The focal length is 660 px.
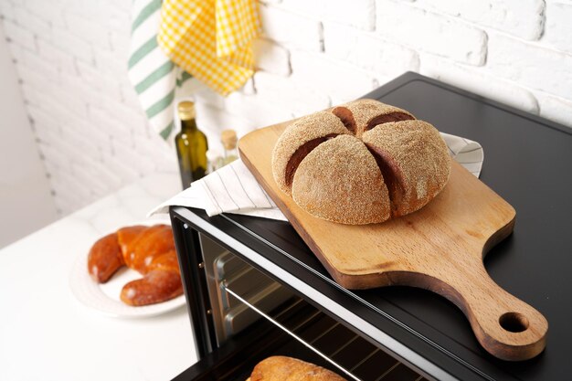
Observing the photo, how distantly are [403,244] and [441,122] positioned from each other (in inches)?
13.4

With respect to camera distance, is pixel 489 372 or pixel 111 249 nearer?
pixel 489 372

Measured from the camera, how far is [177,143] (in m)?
1.54

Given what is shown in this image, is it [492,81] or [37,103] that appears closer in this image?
[492,81]

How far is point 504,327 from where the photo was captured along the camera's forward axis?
650 millimetres

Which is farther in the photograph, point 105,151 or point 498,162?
point 105,151

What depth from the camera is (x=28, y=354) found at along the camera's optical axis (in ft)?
4.36

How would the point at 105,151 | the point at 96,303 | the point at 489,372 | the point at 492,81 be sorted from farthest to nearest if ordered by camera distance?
the point at 105,151
the point at 96,303
the point at 492,81
the point at 489,372

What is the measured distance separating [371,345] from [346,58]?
1.93 ft

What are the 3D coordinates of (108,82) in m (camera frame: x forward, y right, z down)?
(2.03, -0.55, -0.33)

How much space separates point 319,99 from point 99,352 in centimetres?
69

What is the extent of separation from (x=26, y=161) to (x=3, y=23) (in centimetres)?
53

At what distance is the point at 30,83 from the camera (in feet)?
7.80

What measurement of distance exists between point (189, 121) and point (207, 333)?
1.97 ft

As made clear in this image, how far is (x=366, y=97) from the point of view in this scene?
109 centimetres

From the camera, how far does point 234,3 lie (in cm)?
133

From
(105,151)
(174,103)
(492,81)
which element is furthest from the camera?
(105,151)

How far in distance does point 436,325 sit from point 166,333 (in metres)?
0.80

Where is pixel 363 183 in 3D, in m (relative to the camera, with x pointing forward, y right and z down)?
(0.73, 0.09, -0.01)

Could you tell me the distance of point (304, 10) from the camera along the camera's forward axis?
1328mm

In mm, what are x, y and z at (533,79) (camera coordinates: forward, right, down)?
(1037, 390, -176)

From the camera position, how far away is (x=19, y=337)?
4.52 ft

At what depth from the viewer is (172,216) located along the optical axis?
2.98ft
